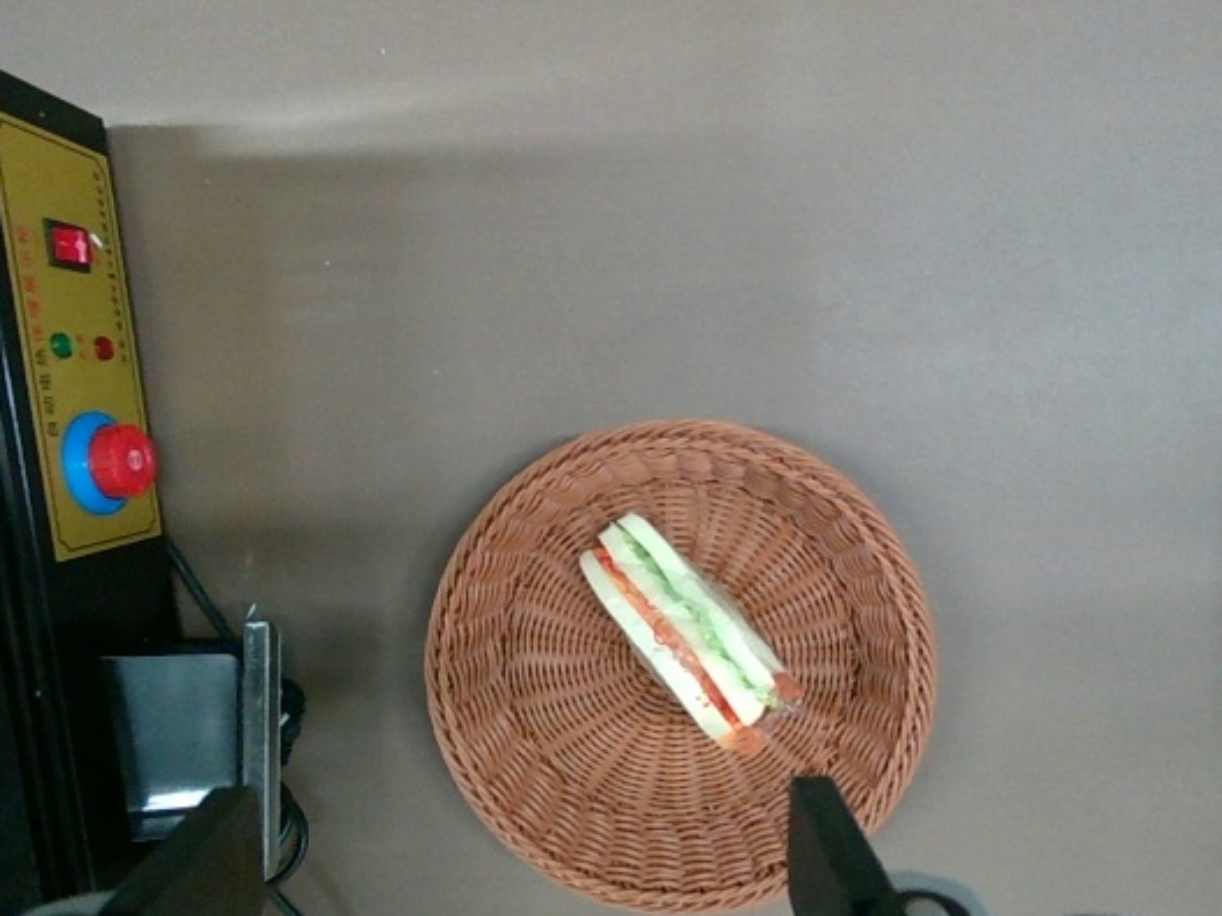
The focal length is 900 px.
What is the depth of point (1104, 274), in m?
0.536
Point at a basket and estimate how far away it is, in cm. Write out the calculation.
Location: (529, 689)
Opposite edges: (469, 804), (886, 522)
Apparent size = √((886 − 469)² + (804 − 522)²) = 503 px
Physical size ≈ 29.2 cm
Depth = focal length × physical size ÷ apparent size = 900 × 29.2 ÷ 503 = 52.2 cm
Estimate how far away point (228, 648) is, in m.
0.521
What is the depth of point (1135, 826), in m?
0.571
